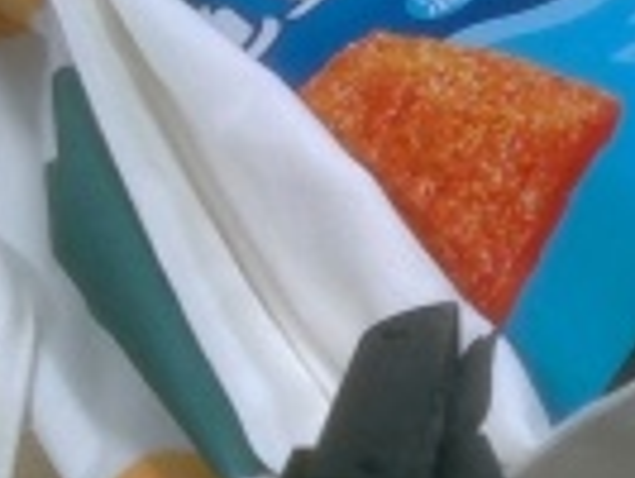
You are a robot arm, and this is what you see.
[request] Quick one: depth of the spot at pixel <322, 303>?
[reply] Approximately 7.1 inches.
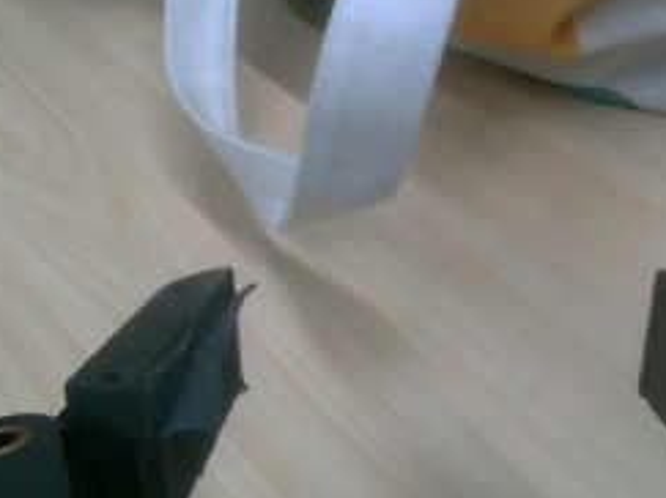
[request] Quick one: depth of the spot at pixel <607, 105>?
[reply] Approximately 8.1 inches.
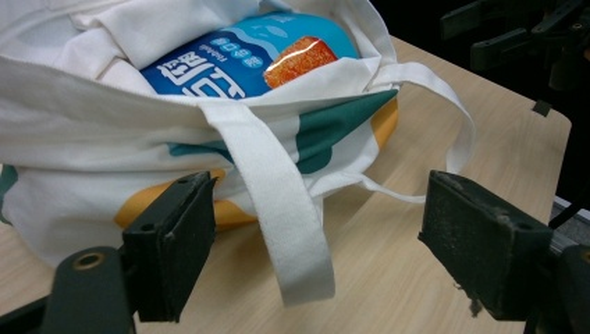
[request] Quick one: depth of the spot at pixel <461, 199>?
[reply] Approximately 3.2 inches.
